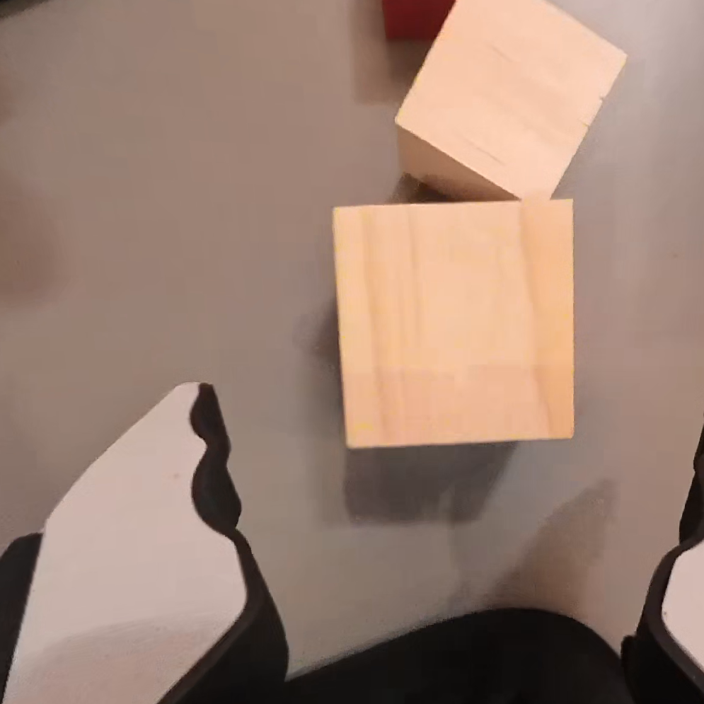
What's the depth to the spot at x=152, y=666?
6.6 cm
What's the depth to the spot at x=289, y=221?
17.7 cm
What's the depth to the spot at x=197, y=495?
9.4 cm
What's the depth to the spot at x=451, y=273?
12.1 cm
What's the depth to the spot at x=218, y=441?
12.3 cm
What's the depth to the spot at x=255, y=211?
17.9 cm
